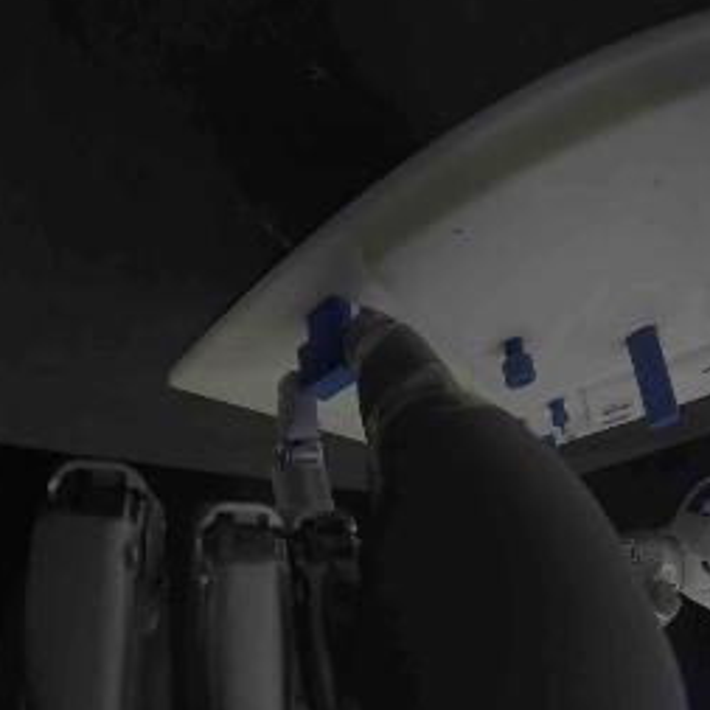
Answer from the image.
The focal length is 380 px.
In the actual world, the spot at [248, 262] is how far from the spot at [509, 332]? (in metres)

0.101 m

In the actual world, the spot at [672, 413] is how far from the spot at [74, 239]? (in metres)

0.239 m

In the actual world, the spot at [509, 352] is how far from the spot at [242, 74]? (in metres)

0.124 m

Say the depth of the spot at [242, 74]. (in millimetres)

81 mm

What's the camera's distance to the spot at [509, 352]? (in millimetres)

149 mm

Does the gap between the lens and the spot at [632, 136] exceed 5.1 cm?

yes

